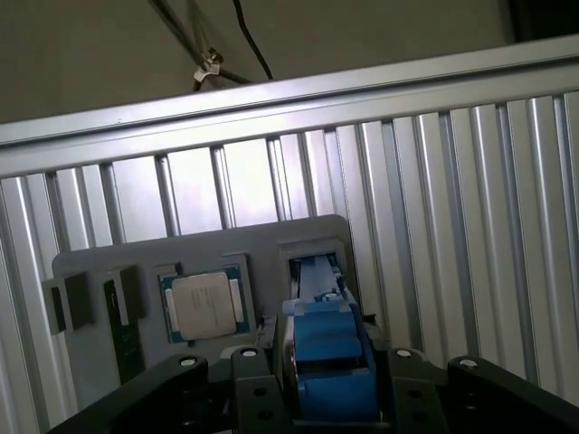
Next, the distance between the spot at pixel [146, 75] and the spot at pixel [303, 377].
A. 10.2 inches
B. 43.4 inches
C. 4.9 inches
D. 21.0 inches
B. 43.4 inches
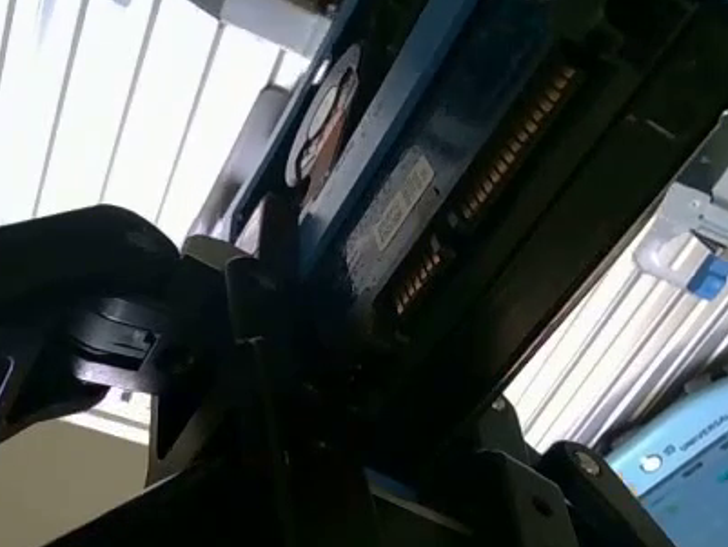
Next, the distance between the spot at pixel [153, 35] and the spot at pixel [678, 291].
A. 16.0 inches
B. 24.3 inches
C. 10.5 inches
A. 16.0 inches
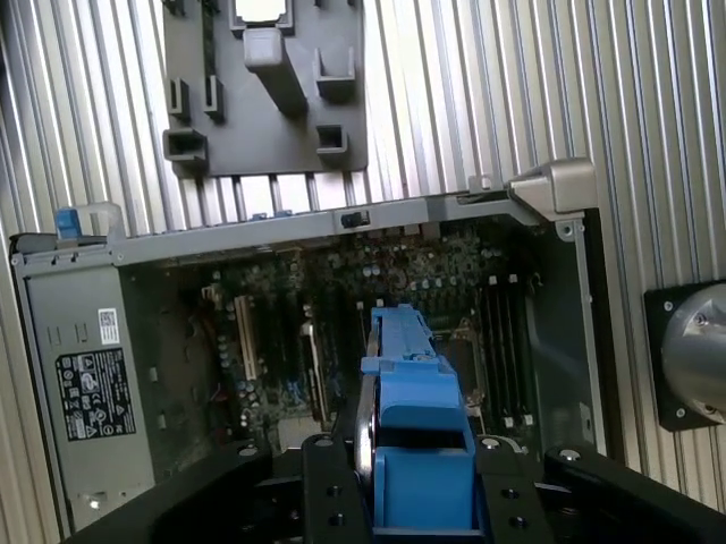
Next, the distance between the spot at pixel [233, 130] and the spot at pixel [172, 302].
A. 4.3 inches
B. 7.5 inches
B. 7.5 inches
